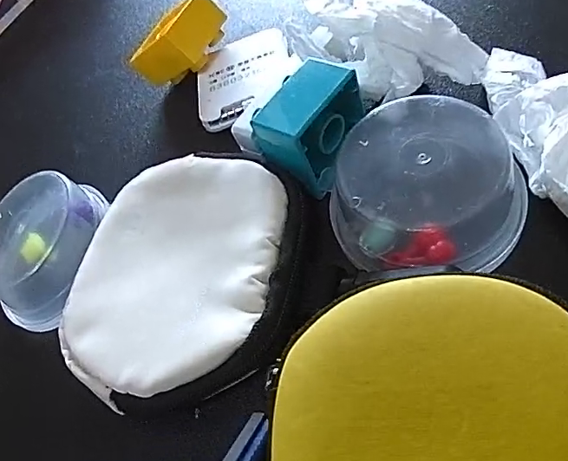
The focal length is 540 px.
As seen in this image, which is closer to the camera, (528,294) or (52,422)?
(528,294)

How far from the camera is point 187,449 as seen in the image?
146 mm

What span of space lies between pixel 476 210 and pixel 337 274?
4.7 cm

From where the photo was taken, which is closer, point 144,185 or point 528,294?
point 528,294

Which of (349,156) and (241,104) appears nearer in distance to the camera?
(349,156)

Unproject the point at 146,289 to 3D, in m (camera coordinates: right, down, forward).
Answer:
(-0.042, 0.017, 0.158)

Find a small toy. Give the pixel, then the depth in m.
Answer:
(40, 249), 0.177 m

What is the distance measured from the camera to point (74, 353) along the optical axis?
15.6 cm

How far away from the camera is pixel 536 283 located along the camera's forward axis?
13.7 cm

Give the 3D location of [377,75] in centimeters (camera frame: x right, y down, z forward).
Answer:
(2.9, -5.2, 17.1)

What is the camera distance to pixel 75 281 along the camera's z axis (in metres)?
0.172

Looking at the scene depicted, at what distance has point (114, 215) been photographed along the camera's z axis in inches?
7.11

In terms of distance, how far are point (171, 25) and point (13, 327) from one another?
0.133 meters

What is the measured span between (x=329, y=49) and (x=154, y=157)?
82 mm

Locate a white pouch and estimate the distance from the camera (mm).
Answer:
[179,283], 155 mm

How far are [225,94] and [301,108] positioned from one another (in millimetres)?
62

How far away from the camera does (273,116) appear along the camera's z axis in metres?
0.158

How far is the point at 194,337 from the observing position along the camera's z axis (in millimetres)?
142

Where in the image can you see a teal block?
(309, 123)

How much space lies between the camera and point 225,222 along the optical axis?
0.528 feet
